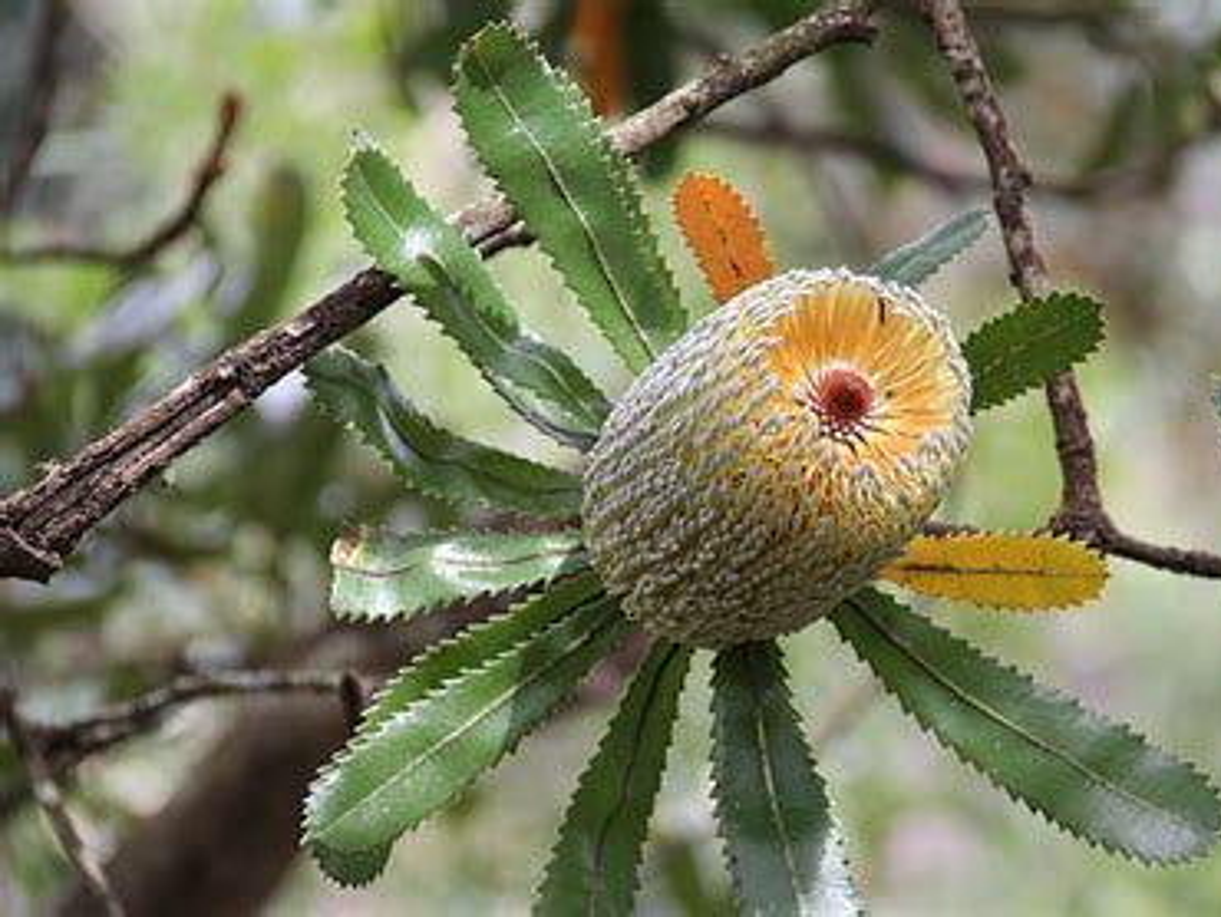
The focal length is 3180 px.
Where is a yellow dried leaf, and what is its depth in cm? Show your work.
Location: (1001, 569)
Endpoints: (886, 569), (1107, 575)
Apparent size = √((1107 − 886)² + (575 − 569)²) = 221 px
Physical size ≈ 4.8 cm
Distance = focal length × physical size / apparent size = 3180 × 4.8 / 221 = 69.1 cm
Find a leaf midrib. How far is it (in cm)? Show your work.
Location: (569, 202)
Endpoints: (476, 44), (655, 354)
Apparent size = √((655 − 476)² + (354 − 44)²) = 358 px
Physical size ≈ 8.0 cm
Distance = focal length × physical size / apparent size = 3180 × 8.0 / 358 = 71.1 cm
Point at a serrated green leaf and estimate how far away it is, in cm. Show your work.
Location: (1037, 740)
Endpoints: (833, 615), (1209, 846)
Apparent size = √((1209 − 833)² + (846 − 615)²) = 441 px
Physical size ≈ 9.5 cm
Distance = focal length × physical size / apparent size = 3180 × 9.5 / 441 = 68.5 cm
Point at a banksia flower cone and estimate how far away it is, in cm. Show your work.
Location: (777, 456)
Endpoints: (622, 598), (935, 311)
Apparent size = √((935 − 622)² + (598 − 311)²) = 425 px
Physical size ≈ 8.7 cm
Distance = focal length × physical size / apparent size = 3180 × 8.7 / 425 = 65.1 cm
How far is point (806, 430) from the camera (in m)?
0.639
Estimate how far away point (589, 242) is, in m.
0.711
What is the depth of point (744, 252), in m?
0.723
